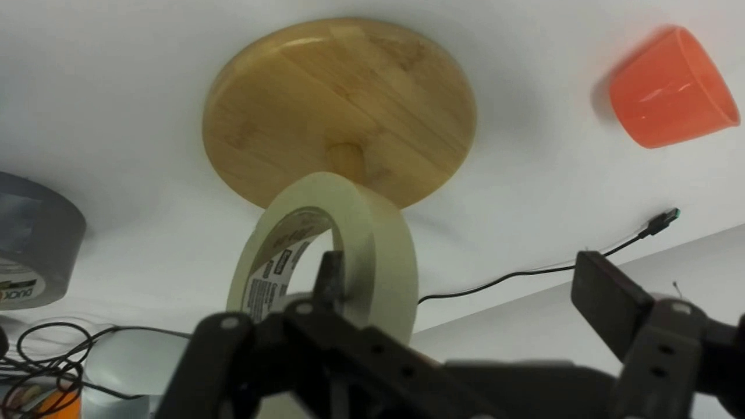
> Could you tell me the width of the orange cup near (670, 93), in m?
0.062m
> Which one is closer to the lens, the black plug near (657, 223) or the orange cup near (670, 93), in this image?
the orange cup
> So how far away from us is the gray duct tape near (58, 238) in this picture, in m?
0.272m
